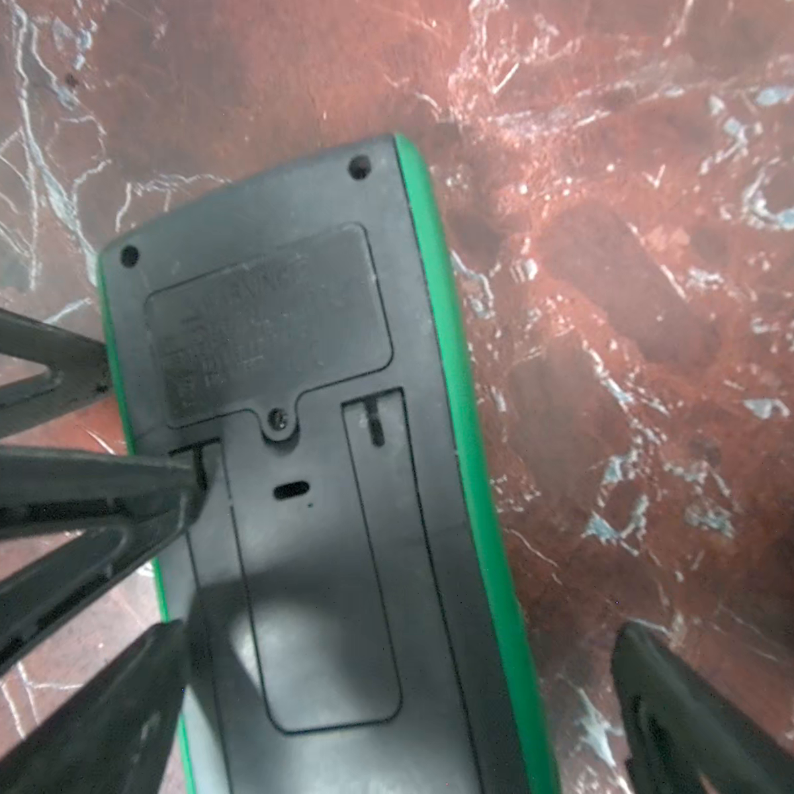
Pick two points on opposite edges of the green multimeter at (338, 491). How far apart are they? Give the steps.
Actual size ~ 6.5 cm
Endpoints: (194, 522), (482, 462)
Size in pixels = sqrt((482 - 194)**2 + (522 - 462)**2) = 294 px
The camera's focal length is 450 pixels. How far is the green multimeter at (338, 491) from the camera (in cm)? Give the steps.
Depth = focal length * actual size / size in pixels = 450 * 6.5 / 294 = 9.9 cm
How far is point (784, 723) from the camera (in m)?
0.112
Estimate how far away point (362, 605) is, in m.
0.093
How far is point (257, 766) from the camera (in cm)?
9.6
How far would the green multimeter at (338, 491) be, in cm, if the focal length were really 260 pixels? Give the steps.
Depth = focal length * actual size / size in pixels = 260 * 6.5 / 294 = 5.7 cm
